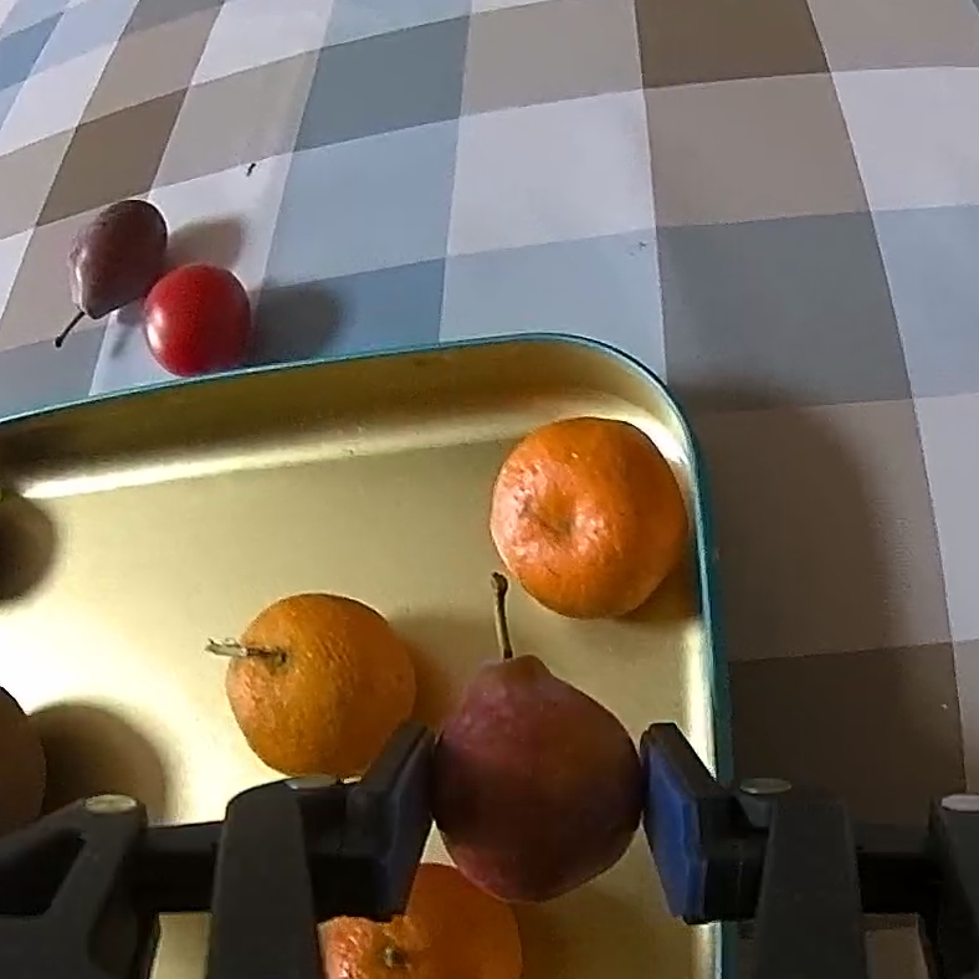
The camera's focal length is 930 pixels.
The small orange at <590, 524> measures 0.04 meters across.
